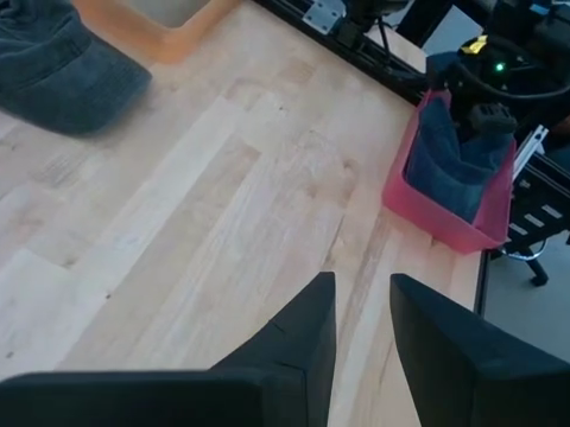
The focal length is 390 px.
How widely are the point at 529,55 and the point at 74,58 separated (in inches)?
21.03

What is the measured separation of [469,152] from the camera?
563 mm

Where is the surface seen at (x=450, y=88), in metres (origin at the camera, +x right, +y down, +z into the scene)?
(0.226, -0.171, 0.506)

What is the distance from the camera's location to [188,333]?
0.403 meters

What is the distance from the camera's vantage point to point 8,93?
437mm

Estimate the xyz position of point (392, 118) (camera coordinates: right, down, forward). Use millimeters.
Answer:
(189, -168, 662)

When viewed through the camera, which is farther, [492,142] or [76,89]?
[492,142]

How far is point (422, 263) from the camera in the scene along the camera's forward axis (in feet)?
1.766

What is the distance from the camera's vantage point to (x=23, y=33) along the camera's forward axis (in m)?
0.478

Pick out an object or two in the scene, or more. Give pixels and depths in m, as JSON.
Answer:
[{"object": "blue hat", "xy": [450, 154], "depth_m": 0.556}]

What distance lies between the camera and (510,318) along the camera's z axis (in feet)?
5.341

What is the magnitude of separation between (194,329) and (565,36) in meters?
0.517

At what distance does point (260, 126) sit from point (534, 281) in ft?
5.874

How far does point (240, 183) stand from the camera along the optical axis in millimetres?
503

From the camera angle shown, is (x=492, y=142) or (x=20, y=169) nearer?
(x=20, y=169)

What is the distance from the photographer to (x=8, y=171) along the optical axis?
1.385 feet

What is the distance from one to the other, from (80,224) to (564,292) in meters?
2.196

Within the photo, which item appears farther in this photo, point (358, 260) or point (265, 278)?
point (358, 260)
